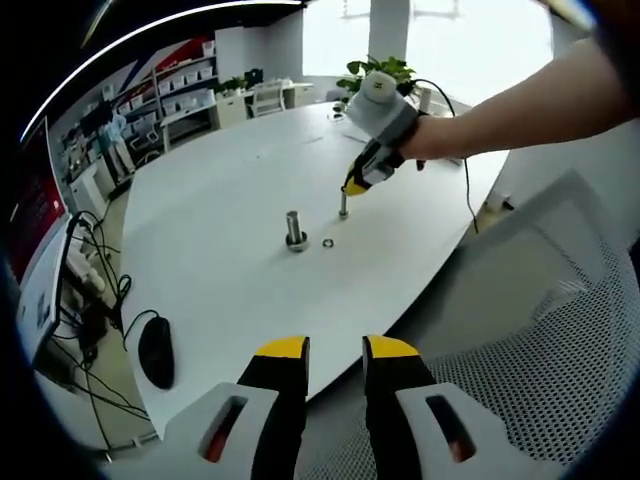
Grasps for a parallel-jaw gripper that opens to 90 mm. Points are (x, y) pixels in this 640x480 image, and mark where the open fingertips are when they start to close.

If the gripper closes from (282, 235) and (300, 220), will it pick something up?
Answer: Yes

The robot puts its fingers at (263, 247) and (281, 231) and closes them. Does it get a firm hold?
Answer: No

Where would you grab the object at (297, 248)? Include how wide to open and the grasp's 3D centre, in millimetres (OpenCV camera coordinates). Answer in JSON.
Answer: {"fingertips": [[278, 224], [310, 237]], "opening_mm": 63, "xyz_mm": [-57, -17, 331]}

